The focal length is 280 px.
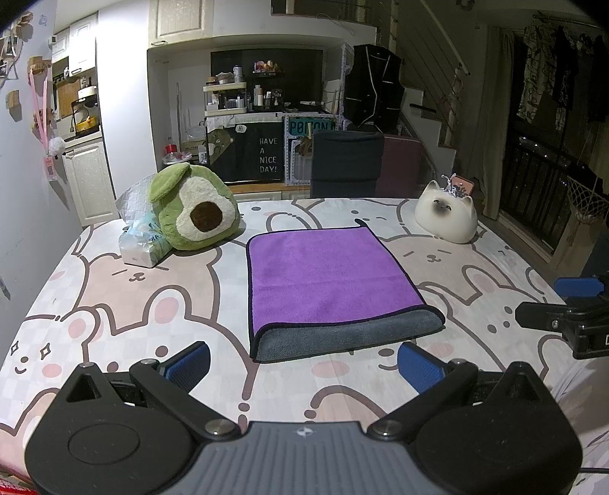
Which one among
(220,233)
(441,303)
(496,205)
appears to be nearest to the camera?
(441,303)

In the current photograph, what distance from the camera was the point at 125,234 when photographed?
1.567 ft

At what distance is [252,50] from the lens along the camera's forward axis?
1.770m

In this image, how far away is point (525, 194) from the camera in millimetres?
2239

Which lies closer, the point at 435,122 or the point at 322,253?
the point at 322,253

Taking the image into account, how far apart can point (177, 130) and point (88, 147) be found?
0.817m

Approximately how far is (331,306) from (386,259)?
0.606 ft

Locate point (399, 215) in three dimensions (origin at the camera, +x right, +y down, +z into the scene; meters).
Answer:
(0.262, -0.170, 0.731)

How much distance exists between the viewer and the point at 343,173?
1356 mm

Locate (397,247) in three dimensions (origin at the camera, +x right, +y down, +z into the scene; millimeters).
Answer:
(207, -68, 601)

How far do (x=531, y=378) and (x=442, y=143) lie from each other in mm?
2724

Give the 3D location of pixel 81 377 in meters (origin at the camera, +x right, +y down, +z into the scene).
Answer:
(-0.078, 0.035, 0.072)

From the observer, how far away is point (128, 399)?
8.3 centimetres

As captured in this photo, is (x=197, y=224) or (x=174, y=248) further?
(x=174, y=248)

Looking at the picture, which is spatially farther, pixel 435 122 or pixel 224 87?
pixel 435 122

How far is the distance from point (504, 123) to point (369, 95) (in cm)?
163.4

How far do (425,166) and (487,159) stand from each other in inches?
38.17

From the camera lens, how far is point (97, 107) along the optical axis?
5.125 ft

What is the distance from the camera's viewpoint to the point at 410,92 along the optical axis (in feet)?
5.882

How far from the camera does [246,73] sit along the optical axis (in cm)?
175.1

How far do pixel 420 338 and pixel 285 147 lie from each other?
6.525 feet

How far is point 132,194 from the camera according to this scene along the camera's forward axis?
0.476 meters

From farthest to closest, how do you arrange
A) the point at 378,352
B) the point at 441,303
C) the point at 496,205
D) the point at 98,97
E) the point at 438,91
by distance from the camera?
1. the point at 496,205
2. the point at 438,91
3. the point at 98,97
4. the point at 441,303
5. the point at 378,352
